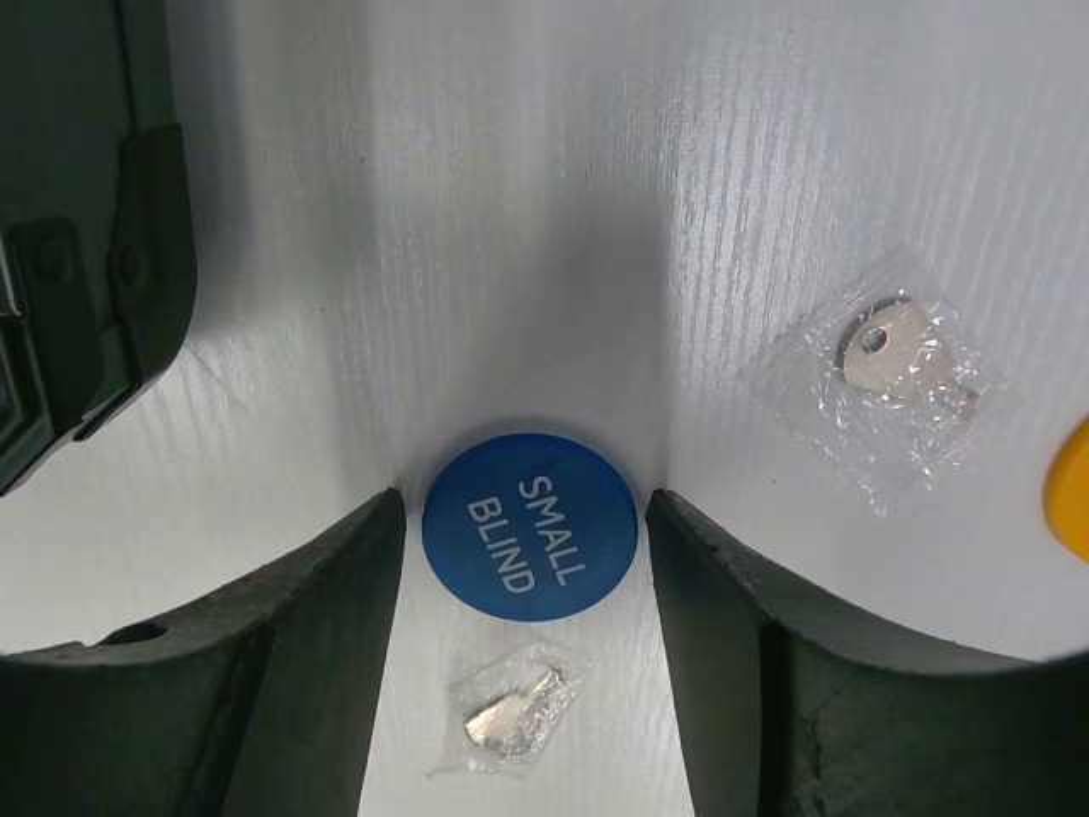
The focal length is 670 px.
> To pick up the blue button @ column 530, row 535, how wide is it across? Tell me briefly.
The blue button @ column 530, row 535: about 4.7 cm.
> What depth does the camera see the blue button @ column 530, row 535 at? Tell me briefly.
Close to 14.6 cm.
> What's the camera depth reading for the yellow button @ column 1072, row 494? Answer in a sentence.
The depth is 14.6 cm.
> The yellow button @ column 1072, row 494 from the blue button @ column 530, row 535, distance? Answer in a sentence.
The distance is about 12.0 cm.
